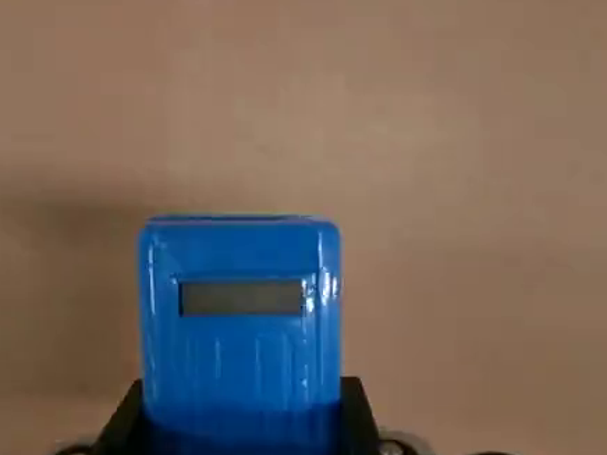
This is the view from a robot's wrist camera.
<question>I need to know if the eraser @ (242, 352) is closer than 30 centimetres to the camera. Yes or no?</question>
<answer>Yes</answer>
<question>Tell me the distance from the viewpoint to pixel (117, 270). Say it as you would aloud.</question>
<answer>Thirty-two centimetres</answer>
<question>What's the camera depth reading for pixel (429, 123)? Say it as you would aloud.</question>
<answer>Thirty-four centimetres</answer>
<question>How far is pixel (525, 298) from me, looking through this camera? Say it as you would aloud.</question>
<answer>Thirty-seven centimetres</answer>
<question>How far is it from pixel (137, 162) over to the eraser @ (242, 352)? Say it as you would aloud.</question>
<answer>Twenty-one centimetres</answer>
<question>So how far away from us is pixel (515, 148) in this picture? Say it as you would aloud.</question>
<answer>Thirty-six centimetres</answer>
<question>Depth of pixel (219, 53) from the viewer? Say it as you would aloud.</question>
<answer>Thirty-two centimetres</answer>
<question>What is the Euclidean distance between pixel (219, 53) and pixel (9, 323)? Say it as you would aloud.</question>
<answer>Twenty centimetres</answer>
